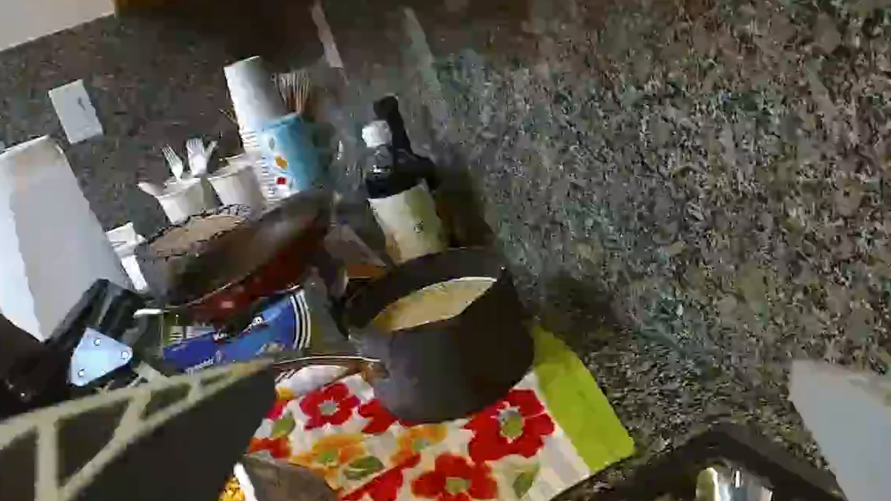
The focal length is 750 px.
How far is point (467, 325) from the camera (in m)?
0.59
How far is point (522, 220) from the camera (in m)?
0.80
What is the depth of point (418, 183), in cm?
84.1
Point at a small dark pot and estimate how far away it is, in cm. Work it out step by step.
Location: (453, 366)
Edges: (380, 363), (520, 302)
Size in the image = sqrt((520 - 380)**2 + (363 - 302)**2) = 153 px
Real size ~ 12.6 cm
Depth = focal length * real size / size in the image = 750 * 12.6 / 153 = 61.8 cm
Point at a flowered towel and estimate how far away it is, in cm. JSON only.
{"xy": [426, 489], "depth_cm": 51.7}
